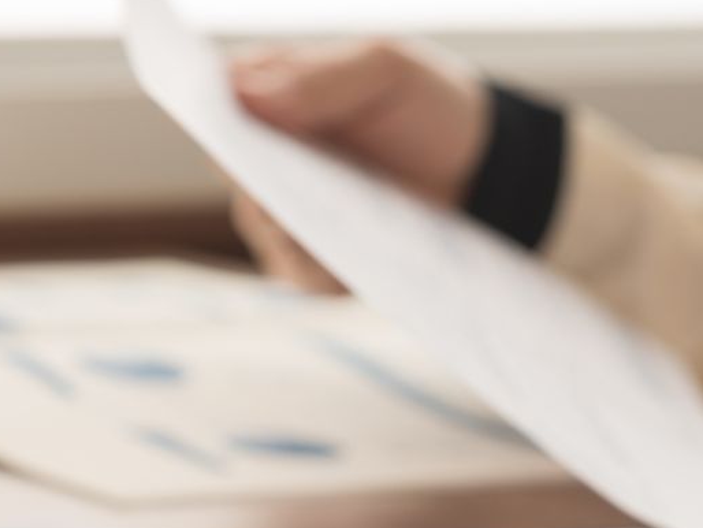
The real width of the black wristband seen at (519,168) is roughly 29 mm.
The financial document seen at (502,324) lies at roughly 970 mm from the camera.
